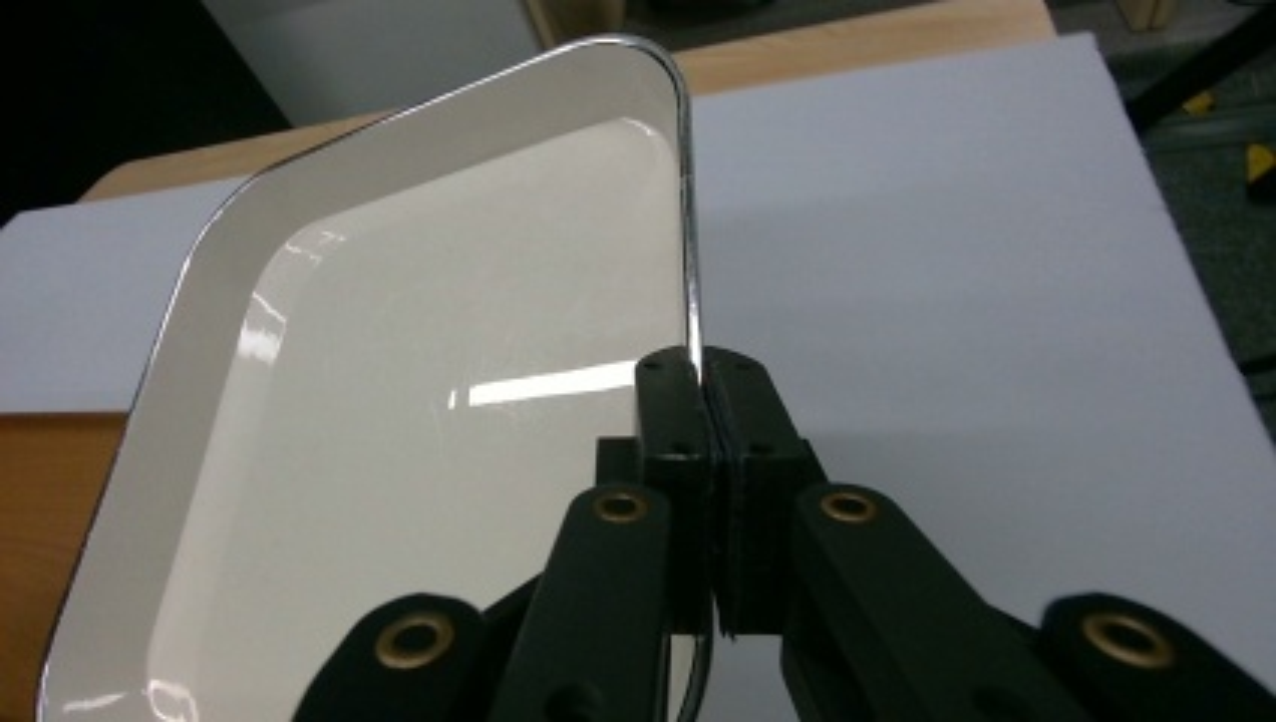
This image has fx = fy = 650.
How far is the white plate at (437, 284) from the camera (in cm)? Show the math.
Physical span ≈ 20.3 cm
Opposite edges: (85, 552), (688, 212)
Apparent span = sqrt((688 - 85)^2 + (552 - 212)^2) = 692 px
Depth = focal length * physical span / apparent span = 650 * 20.3 / 692 = 19.1 cm
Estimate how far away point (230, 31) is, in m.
1.501
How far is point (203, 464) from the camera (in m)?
0.219
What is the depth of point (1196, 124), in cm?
104.0
